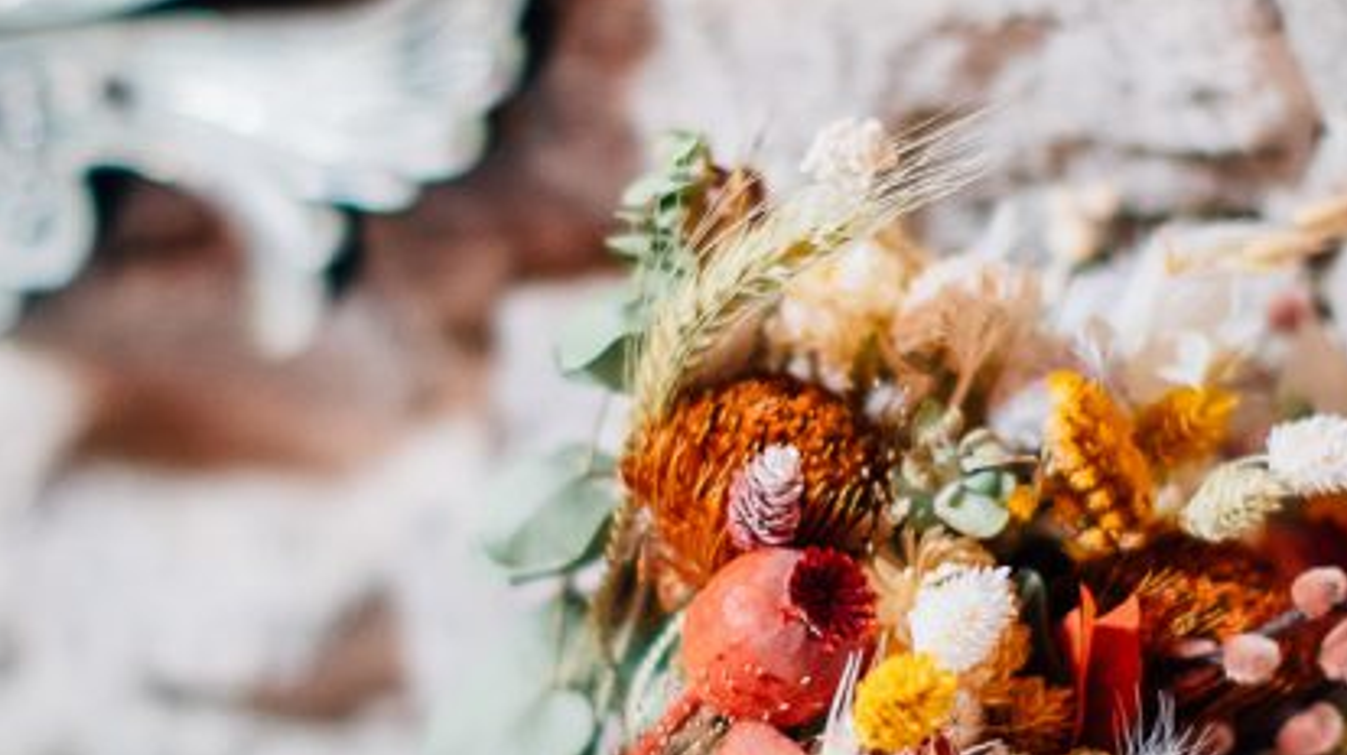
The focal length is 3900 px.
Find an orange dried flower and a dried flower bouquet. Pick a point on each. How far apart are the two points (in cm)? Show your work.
Orange dried flower: at (723, 453), depth ≈ 77.4 cm
Dried flower bouquet: at (880, 753), depth ≈ 73.9 cm
Gap in the image plane ≈ 6.5 cm
Depth gap = 77.4 - 73.9 = 3.5 cm
Total distance = √(gap in the image plane² + depth gap²) = √(6.5² + 3.5²) = 7.4 cm
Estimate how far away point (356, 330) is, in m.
1.044
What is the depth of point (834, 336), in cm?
79.5
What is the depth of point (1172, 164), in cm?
91.1
